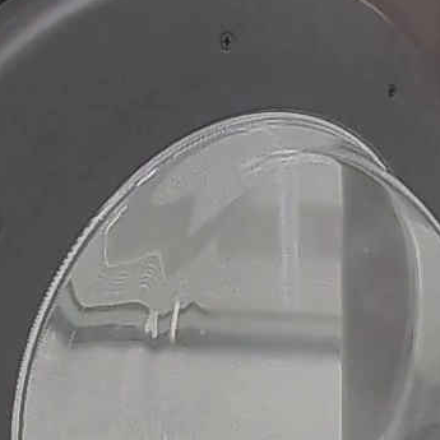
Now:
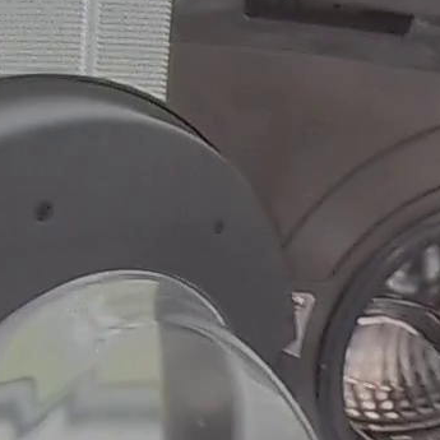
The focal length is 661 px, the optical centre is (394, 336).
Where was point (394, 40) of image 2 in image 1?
out of view
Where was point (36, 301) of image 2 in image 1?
[220, 123]
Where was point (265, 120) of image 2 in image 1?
out of view
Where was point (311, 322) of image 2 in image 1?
out of view
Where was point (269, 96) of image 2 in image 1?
out of view
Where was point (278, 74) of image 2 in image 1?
out of view
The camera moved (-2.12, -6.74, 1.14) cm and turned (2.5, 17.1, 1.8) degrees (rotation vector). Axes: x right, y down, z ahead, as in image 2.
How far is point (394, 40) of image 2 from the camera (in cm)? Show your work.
In image 1: out of view, so can't triangulate
Estimated depth ~ 45.7 cm
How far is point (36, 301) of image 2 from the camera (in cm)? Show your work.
In image 1: (220, 123)
Lens distortion: too large to triangulate
Estimated depth ~ 24.4 cm
